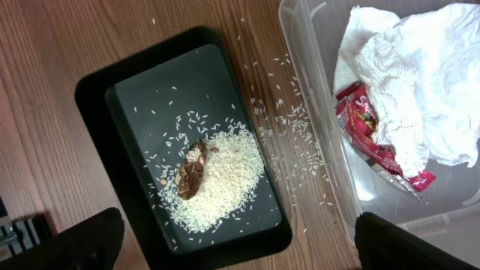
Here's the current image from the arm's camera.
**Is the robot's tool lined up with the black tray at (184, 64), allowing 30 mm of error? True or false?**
False

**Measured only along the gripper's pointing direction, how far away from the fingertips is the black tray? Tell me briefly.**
Still 234 mm.

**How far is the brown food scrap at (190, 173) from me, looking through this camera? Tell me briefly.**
Close to 293 mm.

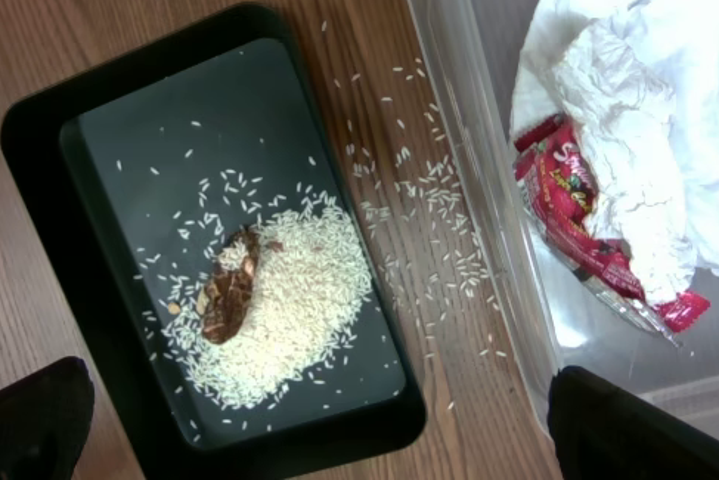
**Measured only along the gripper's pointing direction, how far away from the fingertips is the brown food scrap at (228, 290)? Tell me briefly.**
Still 173 mm.

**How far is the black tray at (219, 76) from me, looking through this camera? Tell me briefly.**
Close to 296 mm.

